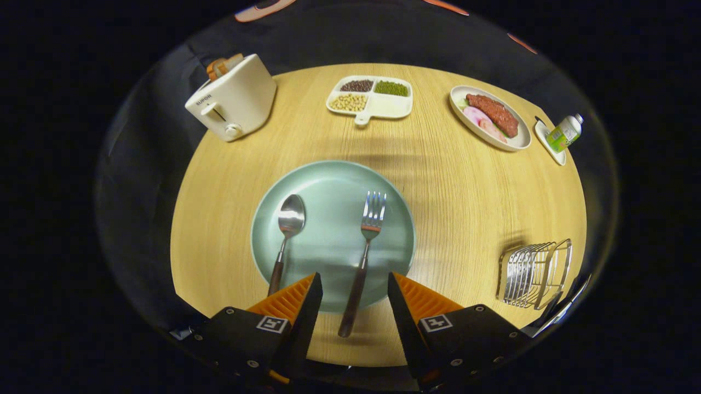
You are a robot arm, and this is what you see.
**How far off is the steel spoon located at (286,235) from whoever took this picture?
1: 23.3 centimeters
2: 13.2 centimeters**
1

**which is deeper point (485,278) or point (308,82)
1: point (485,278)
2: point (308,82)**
2

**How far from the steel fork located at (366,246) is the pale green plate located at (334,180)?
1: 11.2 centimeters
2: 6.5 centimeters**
1

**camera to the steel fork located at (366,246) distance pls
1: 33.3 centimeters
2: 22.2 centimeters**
2

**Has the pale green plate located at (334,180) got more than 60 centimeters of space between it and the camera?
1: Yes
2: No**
2

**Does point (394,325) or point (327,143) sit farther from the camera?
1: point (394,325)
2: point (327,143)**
2

